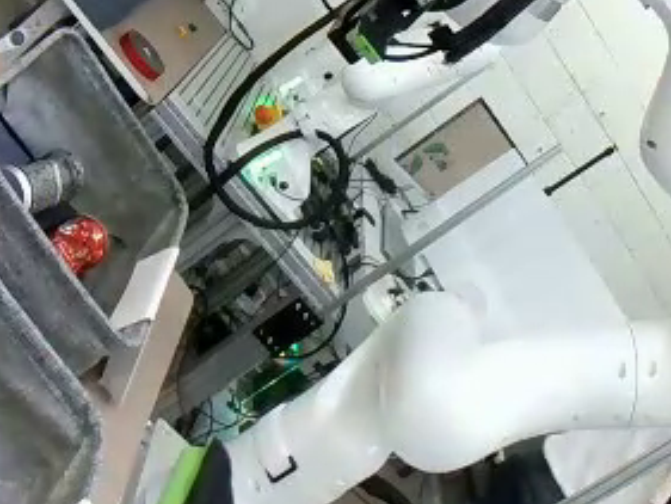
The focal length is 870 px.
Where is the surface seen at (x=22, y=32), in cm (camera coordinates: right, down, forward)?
(-68.7, -47.5, 176.9)

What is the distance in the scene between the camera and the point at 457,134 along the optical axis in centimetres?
264.4

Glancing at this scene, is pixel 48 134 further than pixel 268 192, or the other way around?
pixel 268 192

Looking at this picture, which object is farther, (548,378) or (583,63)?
(583,63)

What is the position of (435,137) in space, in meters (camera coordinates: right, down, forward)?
(0.308, -0.356, 2.660)

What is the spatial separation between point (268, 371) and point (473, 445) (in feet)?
4.250

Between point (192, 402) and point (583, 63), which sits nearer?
point (192, 402)

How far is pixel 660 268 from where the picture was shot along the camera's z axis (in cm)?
367.6

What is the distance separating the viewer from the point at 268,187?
1.940 metres

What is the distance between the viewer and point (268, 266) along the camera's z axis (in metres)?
1.998

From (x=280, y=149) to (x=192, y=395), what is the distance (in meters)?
0.619

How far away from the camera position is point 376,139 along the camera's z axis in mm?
2665

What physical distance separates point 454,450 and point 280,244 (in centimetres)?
118.4

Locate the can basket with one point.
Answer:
(5, 142)

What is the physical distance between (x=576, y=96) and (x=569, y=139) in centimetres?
18.1

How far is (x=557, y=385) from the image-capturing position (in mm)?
773

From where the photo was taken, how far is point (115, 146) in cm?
85.0

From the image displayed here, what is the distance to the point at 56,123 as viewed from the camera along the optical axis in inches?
32.49
